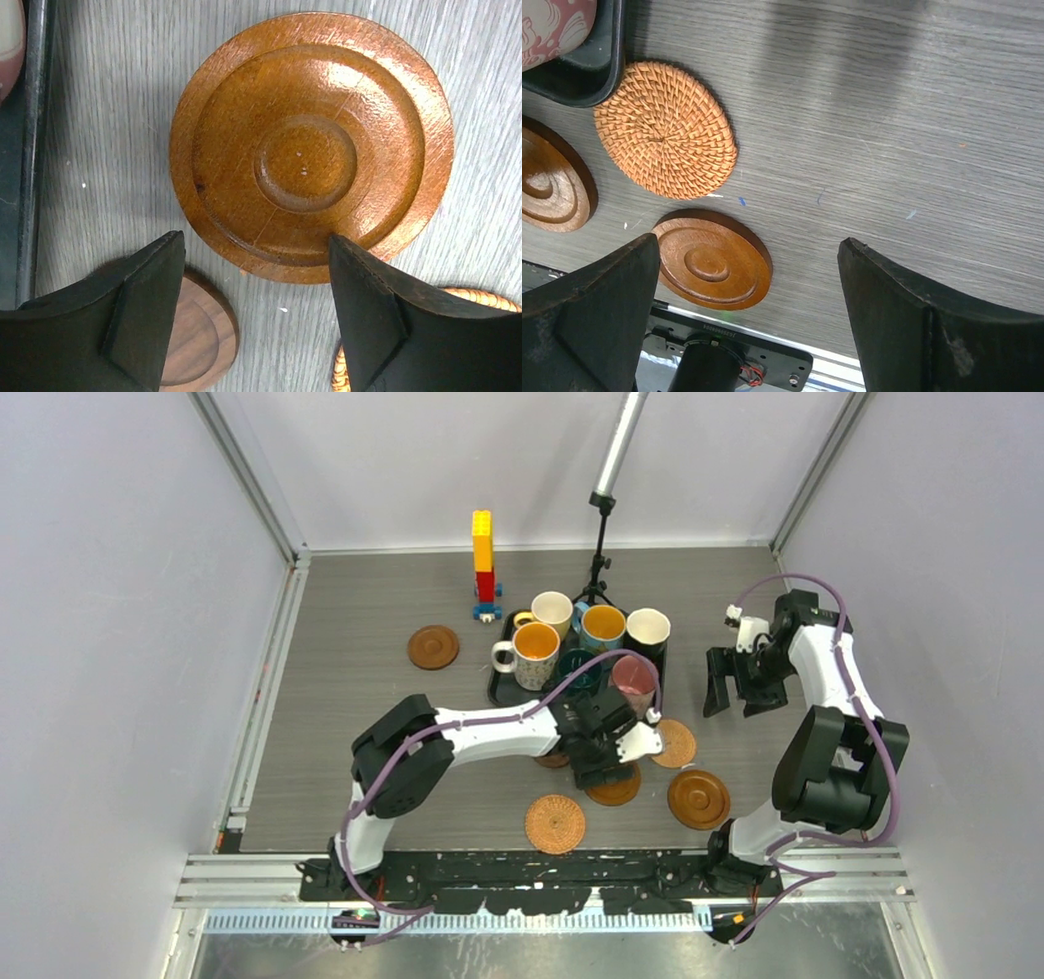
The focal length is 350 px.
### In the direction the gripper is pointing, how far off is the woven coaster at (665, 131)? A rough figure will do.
0.10m

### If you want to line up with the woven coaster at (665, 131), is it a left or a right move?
left

